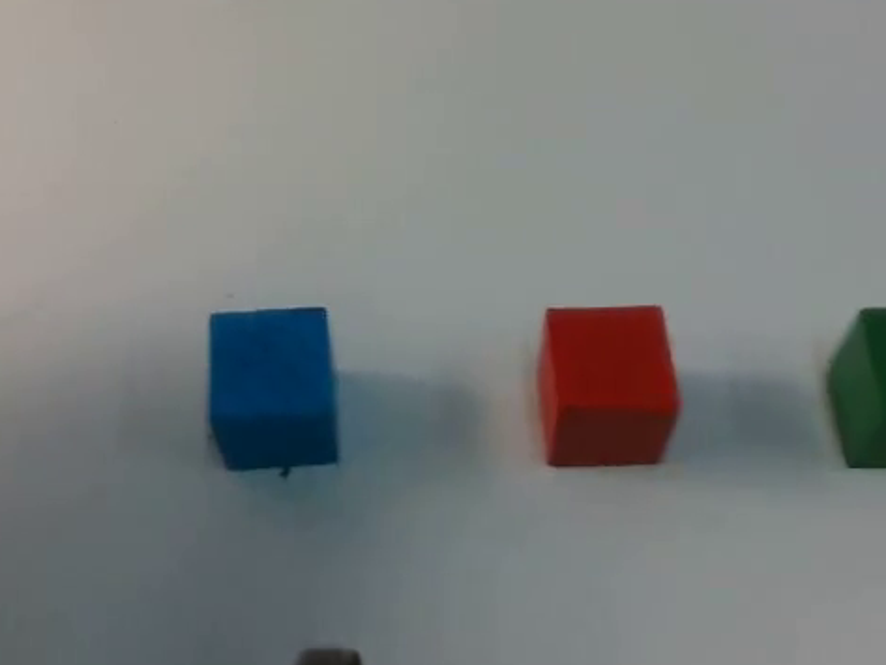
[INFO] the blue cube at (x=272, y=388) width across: 5 centimeters
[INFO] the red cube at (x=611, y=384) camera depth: 45 centimeters
